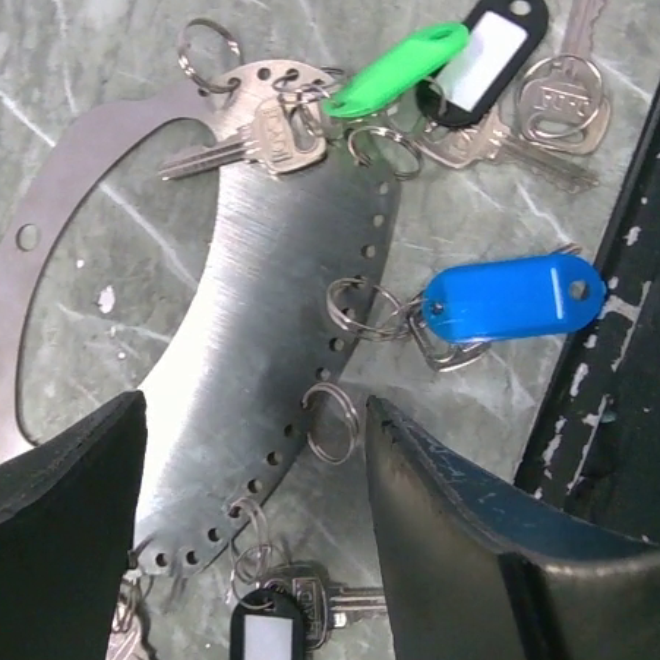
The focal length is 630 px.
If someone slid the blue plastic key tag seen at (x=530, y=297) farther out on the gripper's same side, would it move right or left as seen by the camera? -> right
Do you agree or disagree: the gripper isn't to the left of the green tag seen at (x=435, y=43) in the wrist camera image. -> disagree
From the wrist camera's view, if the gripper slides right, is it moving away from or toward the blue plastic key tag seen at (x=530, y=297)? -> toward
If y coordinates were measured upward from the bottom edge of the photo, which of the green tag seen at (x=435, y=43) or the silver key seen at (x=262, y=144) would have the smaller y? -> the silver key
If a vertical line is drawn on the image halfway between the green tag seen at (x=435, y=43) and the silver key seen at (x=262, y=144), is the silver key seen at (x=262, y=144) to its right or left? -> left
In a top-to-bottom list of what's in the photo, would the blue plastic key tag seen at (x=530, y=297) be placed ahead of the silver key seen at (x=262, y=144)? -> no
